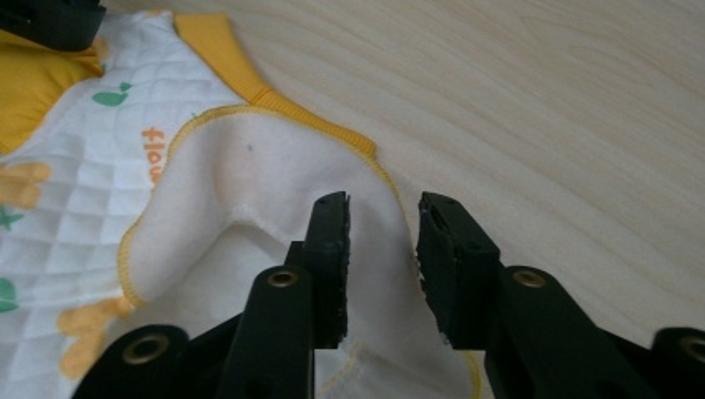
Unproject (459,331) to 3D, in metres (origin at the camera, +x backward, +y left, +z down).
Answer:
(-0.075, -0.023, 0.027)

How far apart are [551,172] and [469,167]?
32mm

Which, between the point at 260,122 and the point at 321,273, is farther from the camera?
the point at 260,122

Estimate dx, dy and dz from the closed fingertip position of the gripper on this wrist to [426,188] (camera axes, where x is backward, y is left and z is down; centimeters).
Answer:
(-3.2, -2.1, -1.3)

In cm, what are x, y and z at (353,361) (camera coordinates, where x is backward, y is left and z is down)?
(-9.5, -0.1, 4.2)

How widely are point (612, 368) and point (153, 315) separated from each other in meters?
0.113

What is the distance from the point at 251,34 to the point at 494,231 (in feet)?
0.466

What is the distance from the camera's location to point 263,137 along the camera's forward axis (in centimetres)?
11.5

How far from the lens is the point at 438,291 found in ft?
0.273

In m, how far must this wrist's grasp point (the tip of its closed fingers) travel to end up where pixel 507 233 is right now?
0.056

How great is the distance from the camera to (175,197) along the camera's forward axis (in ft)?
0.346

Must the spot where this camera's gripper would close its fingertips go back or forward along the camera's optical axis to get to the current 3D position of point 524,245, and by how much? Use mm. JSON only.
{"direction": "forward", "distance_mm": 23}

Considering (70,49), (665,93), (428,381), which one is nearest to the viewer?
(428,381)

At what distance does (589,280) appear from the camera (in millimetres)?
130

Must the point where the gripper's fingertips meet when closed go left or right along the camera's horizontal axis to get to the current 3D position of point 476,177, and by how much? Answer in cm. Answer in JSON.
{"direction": "right", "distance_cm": 4.1}

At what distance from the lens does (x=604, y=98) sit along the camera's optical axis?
15.3cm

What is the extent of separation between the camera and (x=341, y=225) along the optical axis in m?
0.082

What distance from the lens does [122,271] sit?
10.2 cm

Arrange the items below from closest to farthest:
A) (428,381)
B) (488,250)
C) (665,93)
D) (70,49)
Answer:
(488,250) < (428,381) < (70,49) < (665,93)

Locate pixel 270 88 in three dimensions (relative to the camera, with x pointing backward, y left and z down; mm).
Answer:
(-153, 34, -48)

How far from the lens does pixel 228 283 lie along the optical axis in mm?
118

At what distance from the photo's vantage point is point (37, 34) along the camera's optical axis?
124 mm

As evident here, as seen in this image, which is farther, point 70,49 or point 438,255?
point 70,49

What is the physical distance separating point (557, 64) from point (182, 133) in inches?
6.22

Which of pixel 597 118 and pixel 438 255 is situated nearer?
pixel 438 255

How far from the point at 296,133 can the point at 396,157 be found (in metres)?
0.051
